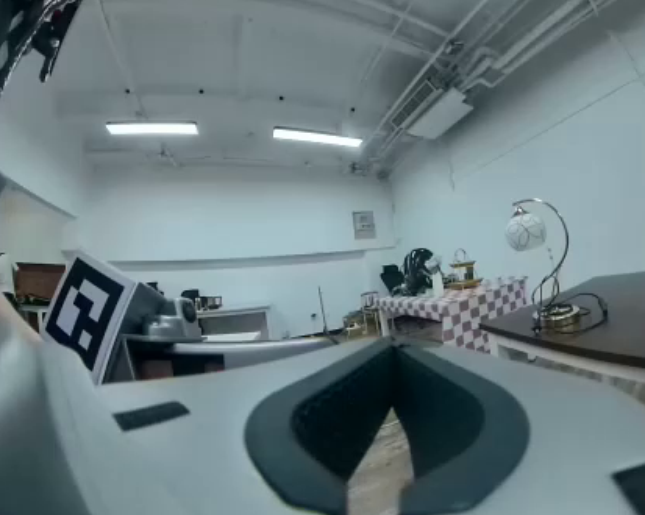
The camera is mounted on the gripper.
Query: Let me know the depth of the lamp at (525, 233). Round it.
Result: Around 0.5 m
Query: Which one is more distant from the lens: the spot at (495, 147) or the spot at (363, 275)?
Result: The spot at (363, 275)
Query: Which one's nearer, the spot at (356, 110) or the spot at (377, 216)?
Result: The spot at (356, 110)
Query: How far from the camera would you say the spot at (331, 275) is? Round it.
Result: Around 4.1 m
